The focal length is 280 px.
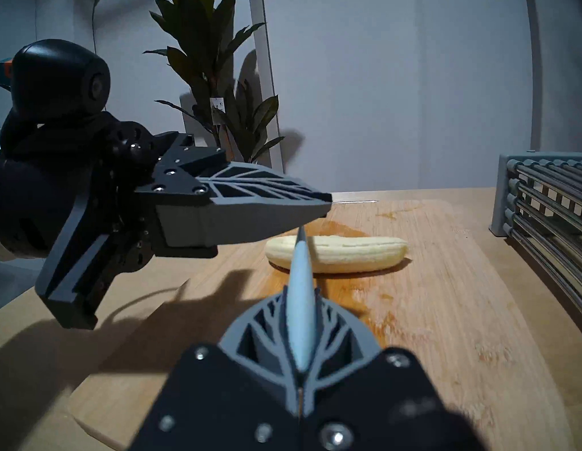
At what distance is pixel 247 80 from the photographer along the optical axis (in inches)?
53.67

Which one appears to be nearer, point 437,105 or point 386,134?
point 437,105

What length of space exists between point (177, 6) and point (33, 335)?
127.8 cm

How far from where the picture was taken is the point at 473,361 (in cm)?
12.9

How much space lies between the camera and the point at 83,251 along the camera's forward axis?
10.2cm

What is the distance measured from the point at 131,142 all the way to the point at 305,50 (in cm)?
158.5

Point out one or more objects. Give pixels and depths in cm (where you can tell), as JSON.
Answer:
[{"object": "pale blue knife", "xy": [299, 275]}, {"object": "bamboo cutting board", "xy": [452, 327], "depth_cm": 15.5}, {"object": "grey slatted metal rack", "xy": [578, 240]}]

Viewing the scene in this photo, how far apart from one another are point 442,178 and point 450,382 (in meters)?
1.394

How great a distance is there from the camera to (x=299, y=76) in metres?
1.481

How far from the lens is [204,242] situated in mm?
135

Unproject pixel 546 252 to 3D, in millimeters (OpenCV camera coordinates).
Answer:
(242, 26, 224)

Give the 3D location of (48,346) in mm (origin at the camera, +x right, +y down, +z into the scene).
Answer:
(-206, 103, 200)

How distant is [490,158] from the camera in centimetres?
120.9

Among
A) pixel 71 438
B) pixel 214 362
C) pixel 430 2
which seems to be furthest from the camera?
pixel 430 2

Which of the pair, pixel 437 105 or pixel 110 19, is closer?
pixel 437 105

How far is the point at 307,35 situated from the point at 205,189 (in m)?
1.616

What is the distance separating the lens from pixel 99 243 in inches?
4.28

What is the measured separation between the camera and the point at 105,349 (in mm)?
197
